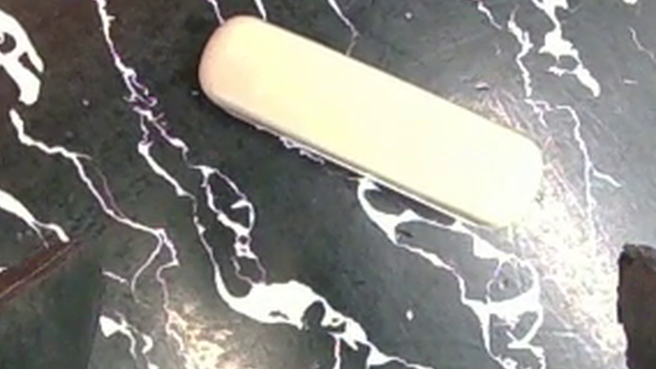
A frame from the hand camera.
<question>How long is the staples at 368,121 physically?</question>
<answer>about 10.5 cm</answer>
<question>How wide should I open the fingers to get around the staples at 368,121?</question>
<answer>about 2.9 cm</answer>
